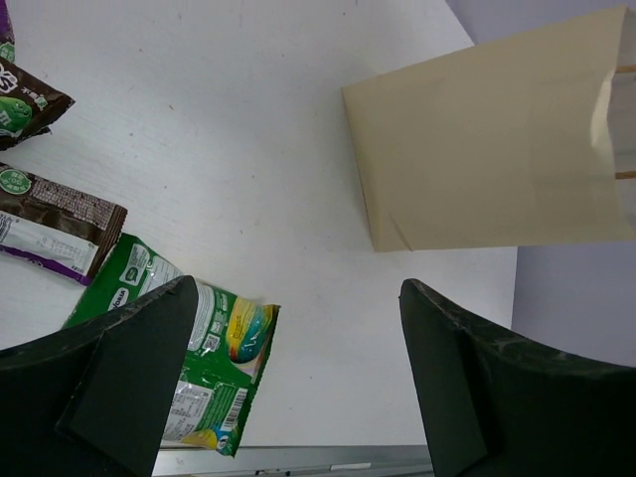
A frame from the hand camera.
### The green packet seen at (231, 338), relative to the gripper: left side or right side?
Left

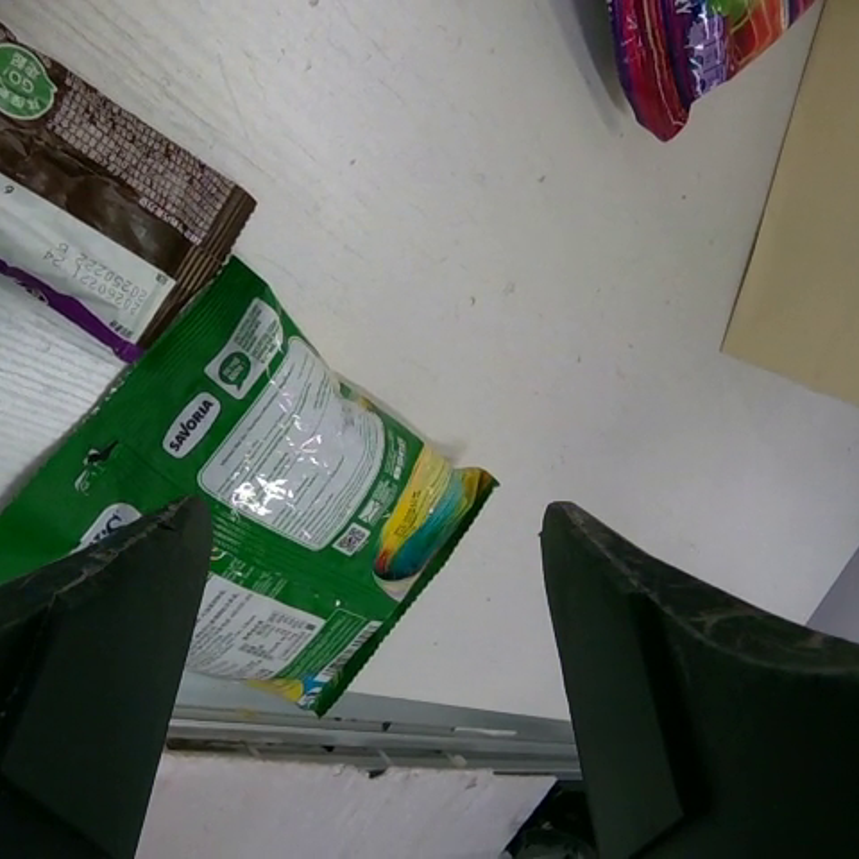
### The green packet seen at (342, 514), relative to the gripper: left side or right side?
Left

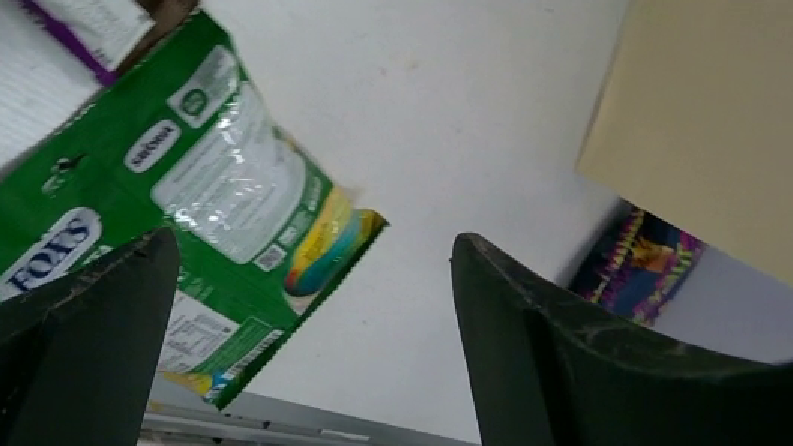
### The green packet seen at (179, 147), relative to the gripper: left side or right side?
Left

